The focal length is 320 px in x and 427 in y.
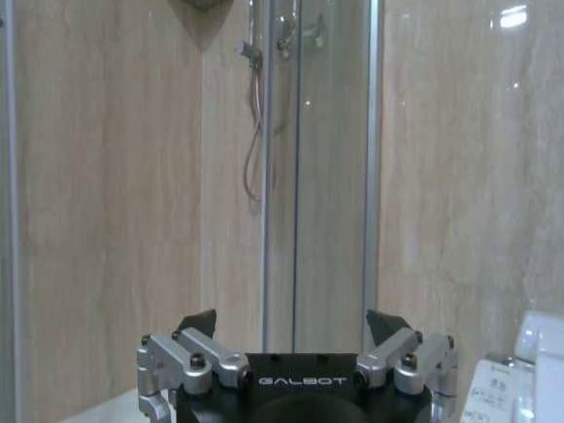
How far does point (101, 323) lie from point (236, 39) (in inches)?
39.24

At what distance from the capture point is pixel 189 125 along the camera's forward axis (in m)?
1.415

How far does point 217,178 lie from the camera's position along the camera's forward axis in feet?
4.534

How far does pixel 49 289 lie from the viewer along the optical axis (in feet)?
3.356

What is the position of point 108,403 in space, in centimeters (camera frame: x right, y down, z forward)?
(-66.6, 55.1, 118.7)

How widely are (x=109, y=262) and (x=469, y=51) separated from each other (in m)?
1.262

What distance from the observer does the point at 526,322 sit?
622 mm

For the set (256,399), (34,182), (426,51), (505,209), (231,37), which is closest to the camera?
(256,399)

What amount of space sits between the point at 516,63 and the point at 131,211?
4.151 ft

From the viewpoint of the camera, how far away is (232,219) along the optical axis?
132.4cm

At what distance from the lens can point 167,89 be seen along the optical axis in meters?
1.335

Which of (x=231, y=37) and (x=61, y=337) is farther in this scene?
(x=231, y=37)

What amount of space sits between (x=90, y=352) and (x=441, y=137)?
127.1 cm

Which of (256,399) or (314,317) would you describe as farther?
(314,317)

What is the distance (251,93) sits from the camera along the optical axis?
1276 millimetres

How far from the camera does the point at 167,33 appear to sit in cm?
132.9

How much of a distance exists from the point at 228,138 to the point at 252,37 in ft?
1.044

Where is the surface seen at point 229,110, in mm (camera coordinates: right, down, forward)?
(-223, -323, 1345)

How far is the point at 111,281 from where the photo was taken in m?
1.184

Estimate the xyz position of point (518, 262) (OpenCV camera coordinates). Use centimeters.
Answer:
(54.5, 8.8, 73.3)

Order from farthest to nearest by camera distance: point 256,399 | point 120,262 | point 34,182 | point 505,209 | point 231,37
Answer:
point 231,37 → point 120,262 → point 34,182 → point 505,209 → point 256,399

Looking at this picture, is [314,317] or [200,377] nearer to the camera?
[200,377]

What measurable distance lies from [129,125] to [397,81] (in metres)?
0.974
